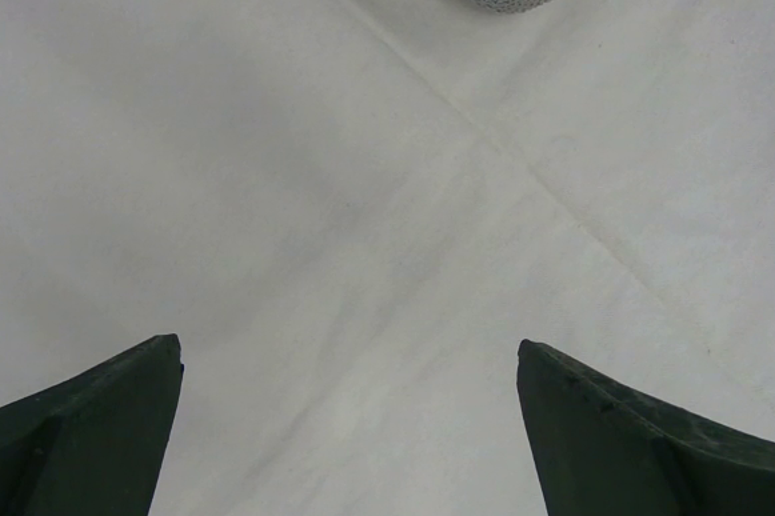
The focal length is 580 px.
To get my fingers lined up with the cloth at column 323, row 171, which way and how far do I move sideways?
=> 0.5 in left.
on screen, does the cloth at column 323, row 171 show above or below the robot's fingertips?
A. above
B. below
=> A. above
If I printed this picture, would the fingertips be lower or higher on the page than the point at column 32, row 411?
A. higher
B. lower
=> A. higher
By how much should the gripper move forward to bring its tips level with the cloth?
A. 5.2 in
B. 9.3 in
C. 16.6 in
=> A. 5.2 in
